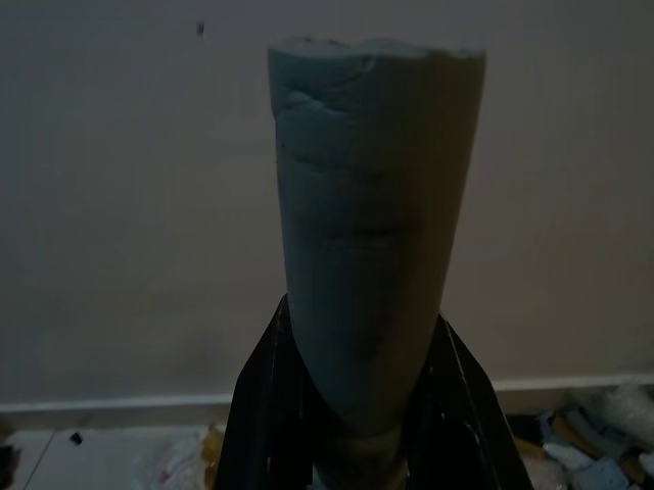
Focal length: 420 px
**What's farther from the viewpoint: the spot at [477, 391] or the spot at [600, 390]? Answer in a sentence.**
Comparing the spot at [600, 390] and the spot at [477, 391], the more distant object is the spot at [600, 390].

**What's farther from the viewpoint: the spot at [533, 472] or the spot at [316, 362]? Answer in a sentence.**
Comparing the spot at [316, 362] and the spot at [533, 472], the more distant object is the spot at [533, 472].

**What's farther from the viewpoint: the spot at [353, 333] or the spot at [576, 471]? Answer in a sentence.**
Comparing the spot at [576, 471] and the spot at [353, 333], the more distant object is the spot at [576, 471].

**Give me the range from the camera to the spot at [531, 447]. Tell me briefly.**
The scene depth at the spot at [531, 447] is 0.610 m.

**Judging from the image, how far is the spot at [316, 362] from the spot at [600, 390]? Answer in a sentence.**
The distance from the spot at [316, 362] to the spot at [600, 390] is 0.697 m.

